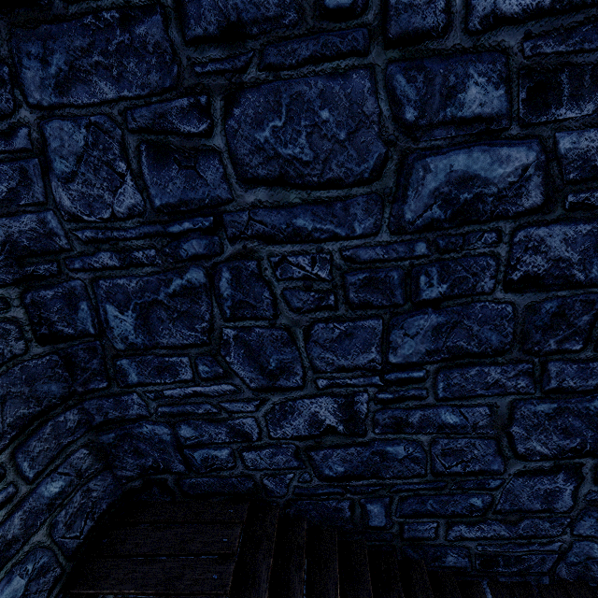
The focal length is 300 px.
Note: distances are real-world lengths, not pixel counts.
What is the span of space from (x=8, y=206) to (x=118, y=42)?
1.63 m

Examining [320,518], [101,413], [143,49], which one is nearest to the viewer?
[143,49]

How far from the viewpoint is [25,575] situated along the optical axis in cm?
260

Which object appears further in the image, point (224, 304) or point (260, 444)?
point (260, 444)

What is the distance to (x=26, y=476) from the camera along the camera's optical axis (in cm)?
269

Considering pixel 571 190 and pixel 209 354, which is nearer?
pixel 571 190

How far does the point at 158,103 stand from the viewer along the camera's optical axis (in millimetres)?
2266

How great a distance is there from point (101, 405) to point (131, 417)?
1.09 feet

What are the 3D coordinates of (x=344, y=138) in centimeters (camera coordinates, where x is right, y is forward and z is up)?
(34, 226, 121)

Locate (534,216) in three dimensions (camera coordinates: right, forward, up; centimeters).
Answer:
(185, 235, 65)

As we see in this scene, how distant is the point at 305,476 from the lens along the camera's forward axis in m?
3.49

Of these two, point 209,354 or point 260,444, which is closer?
point 209,354

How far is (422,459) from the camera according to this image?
328cm

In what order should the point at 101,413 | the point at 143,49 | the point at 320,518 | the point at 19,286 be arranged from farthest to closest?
the point at 320,518 → the point at 101,413 → the point at 19,286 → the point at 143,49

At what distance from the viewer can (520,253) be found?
2.45 metres

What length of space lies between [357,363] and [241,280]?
4.49 ft

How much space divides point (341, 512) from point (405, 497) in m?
0.80

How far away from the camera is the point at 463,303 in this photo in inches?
104

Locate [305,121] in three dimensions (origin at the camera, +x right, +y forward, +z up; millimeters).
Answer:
(45, 2236, 1331)

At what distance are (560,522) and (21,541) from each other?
18.1 feet

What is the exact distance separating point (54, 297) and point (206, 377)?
1623 millimetres

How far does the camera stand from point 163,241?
2.63 meters

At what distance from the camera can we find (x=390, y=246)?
8.23ft
